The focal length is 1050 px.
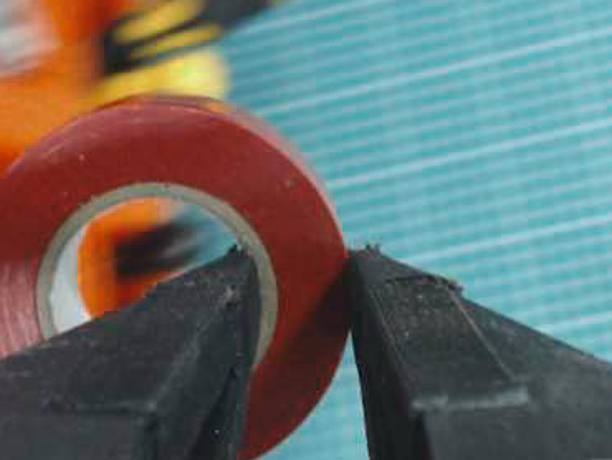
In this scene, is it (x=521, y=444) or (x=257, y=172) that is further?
(x=257, y=172)

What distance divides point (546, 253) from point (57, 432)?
48.8 centimetres

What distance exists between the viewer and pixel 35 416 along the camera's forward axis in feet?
0.27

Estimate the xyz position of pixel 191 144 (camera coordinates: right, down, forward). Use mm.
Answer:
(-15, -11, 142)

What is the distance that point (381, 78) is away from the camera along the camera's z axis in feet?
1.92

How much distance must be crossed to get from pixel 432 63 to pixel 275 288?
451 mm

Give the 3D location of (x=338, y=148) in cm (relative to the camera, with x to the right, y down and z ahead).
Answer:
(1.8, -4.5, 58.1)

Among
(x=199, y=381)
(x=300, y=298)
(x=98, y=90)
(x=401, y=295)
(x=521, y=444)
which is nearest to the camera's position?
(x=521, y=444)

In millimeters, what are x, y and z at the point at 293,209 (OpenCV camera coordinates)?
(-2, -3, 145)

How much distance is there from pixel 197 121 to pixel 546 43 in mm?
463

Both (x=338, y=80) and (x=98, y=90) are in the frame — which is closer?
(x=98, y=90)

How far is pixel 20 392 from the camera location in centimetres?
8.9

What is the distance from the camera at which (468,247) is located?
1.819 ft

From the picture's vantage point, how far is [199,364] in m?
0.10

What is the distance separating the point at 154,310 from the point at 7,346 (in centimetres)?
4.4

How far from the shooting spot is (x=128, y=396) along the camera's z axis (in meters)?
0.09

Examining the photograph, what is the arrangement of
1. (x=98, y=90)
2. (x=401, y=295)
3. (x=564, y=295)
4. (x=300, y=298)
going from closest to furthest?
(x=401, y=295), (x=300, y=298), (x=98, y=90), (x=564, y=295)

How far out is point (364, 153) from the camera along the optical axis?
1.894ft

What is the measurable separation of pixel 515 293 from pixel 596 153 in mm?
87

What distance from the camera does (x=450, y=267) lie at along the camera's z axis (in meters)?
0.55

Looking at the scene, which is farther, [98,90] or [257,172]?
[98,90]

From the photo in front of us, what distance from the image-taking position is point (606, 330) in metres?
0.53
